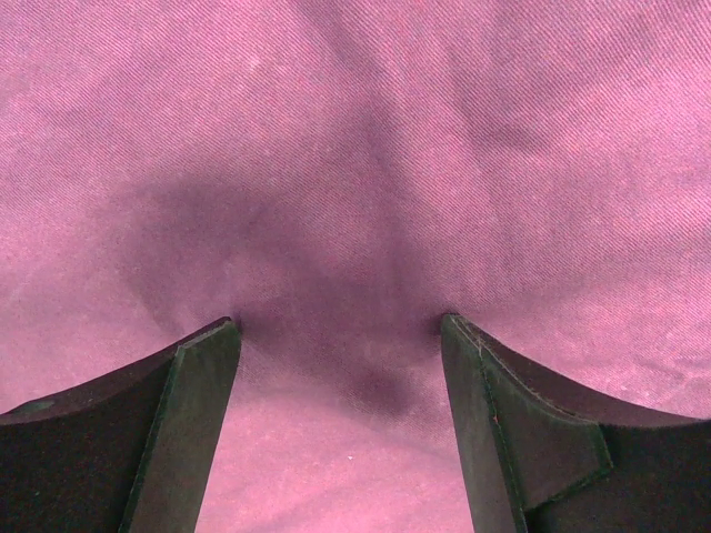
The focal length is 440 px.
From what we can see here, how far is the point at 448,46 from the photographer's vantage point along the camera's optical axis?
103 millimetres

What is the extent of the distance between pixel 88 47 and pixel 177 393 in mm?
87

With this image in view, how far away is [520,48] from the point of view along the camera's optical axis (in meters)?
0.102

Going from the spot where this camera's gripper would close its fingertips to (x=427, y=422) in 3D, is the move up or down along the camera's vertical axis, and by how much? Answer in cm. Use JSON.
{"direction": "down", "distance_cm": 3.9}

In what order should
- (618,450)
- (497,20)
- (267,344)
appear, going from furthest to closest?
(267,344) > (497,20) > (618,450)

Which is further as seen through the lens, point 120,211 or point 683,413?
point 683,413

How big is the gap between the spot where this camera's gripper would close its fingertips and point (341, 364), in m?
0.015

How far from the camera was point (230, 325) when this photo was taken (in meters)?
0.138

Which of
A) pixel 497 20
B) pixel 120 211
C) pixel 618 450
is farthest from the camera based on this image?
pixel 120 211

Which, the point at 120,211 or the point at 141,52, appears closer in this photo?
the point at 141,52

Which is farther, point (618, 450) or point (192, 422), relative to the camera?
point (192, 422)

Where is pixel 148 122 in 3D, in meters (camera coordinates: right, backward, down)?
(-0.056, -0.114, -0.040)

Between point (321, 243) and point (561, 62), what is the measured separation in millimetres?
78

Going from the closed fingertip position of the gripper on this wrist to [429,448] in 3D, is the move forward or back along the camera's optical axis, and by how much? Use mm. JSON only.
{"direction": "forward", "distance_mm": 24}

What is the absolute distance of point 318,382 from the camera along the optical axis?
0.158m

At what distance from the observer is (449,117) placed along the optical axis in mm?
111

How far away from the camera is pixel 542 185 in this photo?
0.391ft

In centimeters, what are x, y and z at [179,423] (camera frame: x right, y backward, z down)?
(-4.1, -9.9, 3.5)

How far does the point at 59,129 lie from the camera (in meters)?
0.116

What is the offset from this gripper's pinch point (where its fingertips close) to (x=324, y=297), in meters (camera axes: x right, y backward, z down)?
(-0.004, 0.010, -0.011)

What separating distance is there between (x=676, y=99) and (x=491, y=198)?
1.95 inches

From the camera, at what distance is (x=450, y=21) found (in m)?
0.100

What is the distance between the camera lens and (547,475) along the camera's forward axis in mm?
68

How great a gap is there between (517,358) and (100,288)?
12.8 cm

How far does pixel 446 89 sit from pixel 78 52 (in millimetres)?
91

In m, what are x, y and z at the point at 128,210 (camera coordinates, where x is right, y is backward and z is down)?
(-0.068, -0.126, -0.018)
